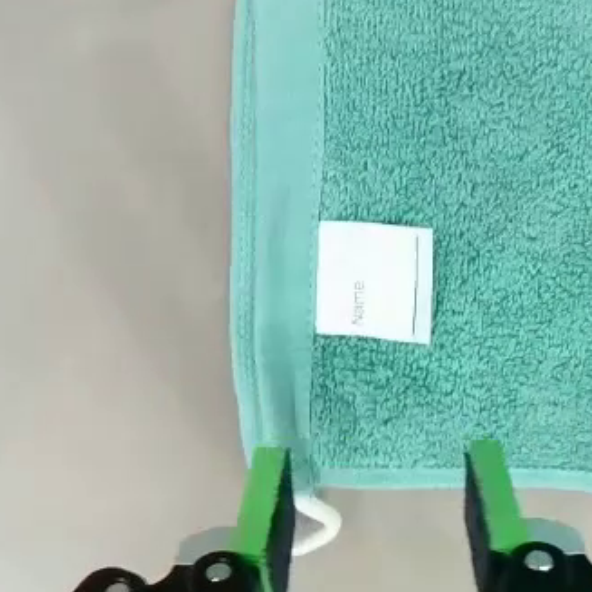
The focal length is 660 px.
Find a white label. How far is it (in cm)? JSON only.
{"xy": [373, 283], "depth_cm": 18.2}
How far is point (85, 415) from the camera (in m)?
0.194
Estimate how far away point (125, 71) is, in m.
0.160
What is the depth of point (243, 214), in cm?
17.5
